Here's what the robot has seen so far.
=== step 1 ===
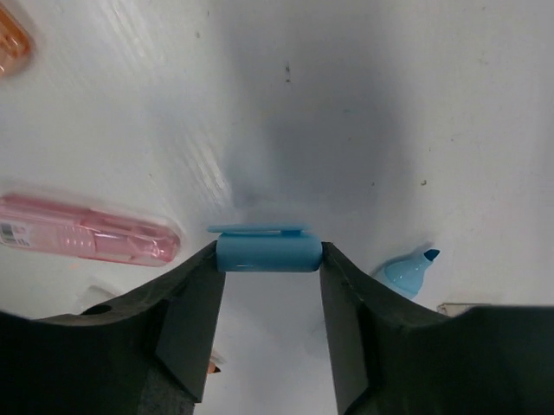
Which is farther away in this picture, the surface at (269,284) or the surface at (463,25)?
The surface at (269,284)
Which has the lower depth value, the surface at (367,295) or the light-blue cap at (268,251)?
The surface at (367,295)
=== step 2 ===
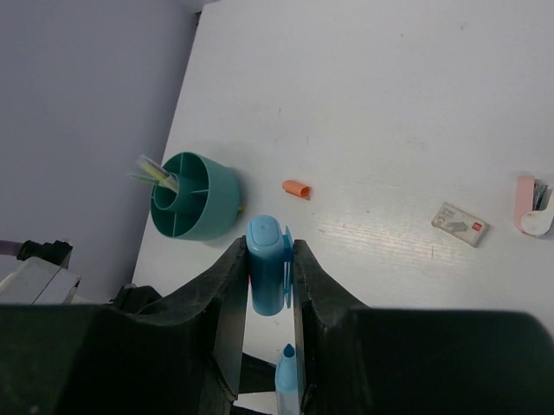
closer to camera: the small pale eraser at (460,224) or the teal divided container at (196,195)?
The small pale eraser
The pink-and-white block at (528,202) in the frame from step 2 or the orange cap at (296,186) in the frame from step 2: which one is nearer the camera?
The pink-and-white block
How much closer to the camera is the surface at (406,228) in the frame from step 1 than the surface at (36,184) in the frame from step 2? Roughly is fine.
0.45 meters
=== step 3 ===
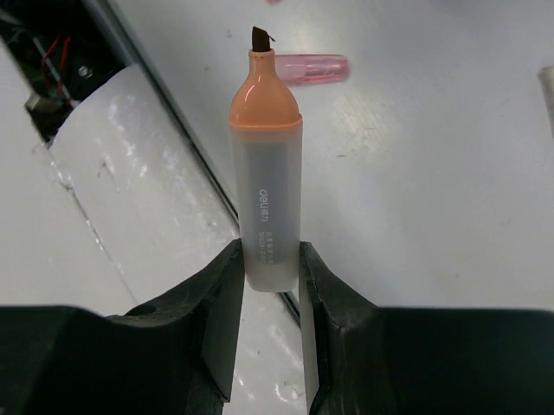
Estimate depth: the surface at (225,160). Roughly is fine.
0.34 meters
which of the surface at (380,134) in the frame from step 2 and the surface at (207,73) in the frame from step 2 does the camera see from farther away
The surface at (207,73) in the frame from step 2
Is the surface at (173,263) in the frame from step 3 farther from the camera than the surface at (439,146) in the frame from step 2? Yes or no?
No
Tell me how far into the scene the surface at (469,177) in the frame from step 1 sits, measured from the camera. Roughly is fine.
0.15 meters
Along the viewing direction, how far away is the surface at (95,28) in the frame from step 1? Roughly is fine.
0.12 meters
